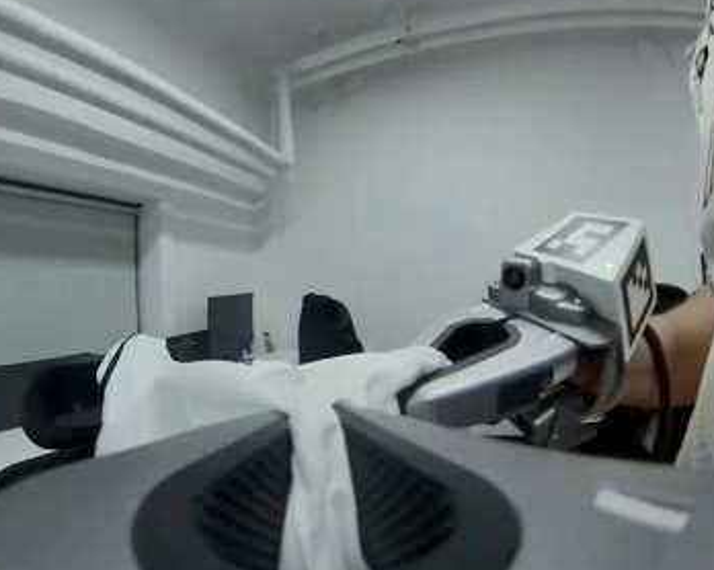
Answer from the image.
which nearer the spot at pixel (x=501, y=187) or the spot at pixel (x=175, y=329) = The spot at pixel (x=175, y=329).
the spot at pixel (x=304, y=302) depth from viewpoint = 1.60 m.
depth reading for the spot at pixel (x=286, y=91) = 1.84 m.
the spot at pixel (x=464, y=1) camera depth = 1.69 m.
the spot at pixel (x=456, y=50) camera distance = 1.90 m.
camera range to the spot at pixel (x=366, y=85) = 2.10 m.
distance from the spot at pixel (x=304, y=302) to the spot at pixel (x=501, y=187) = 1.43 m.
